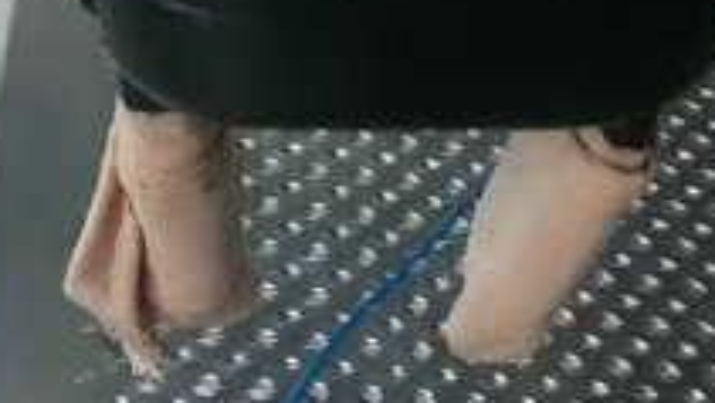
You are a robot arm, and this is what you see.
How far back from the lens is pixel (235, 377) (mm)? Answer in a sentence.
Looking through the camera, pixel (235, 377) is about 370 mm away.

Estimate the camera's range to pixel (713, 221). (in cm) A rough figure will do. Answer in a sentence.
The depth of pixel (713, 221) is 46 cm.

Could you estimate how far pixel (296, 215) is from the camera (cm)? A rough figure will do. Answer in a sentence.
Pixel (296, 215) lies at roughly 41 cm from the camera.

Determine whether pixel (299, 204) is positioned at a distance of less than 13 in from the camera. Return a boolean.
false

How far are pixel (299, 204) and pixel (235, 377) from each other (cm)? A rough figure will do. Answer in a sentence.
The distance from pixel (299, 204) to pixel (235, 377) is 8 cm.

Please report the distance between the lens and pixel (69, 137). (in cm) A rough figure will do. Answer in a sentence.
From the lens, pixel (69, 137) is about 41 cm away.

